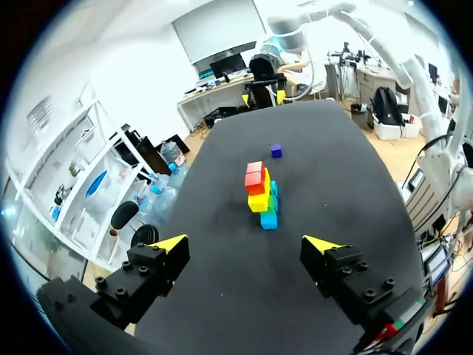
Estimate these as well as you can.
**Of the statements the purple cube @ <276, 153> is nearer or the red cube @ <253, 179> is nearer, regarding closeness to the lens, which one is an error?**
The purple cube is nearer.

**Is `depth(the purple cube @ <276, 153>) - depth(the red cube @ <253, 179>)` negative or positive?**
Positive.

